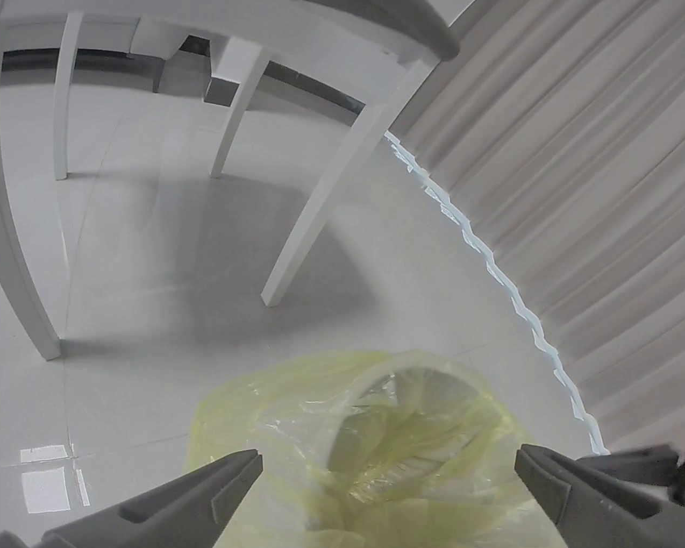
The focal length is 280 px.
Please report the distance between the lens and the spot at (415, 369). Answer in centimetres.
20.3
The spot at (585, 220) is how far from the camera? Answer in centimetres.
96.6
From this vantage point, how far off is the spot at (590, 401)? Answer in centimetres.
83.9
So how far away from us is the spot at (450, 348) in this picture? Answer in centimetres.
66.1
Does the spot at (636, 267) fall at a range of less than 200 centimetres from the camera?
Yes.
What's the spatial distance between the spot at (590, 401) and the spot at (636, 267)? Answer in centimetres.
61.6
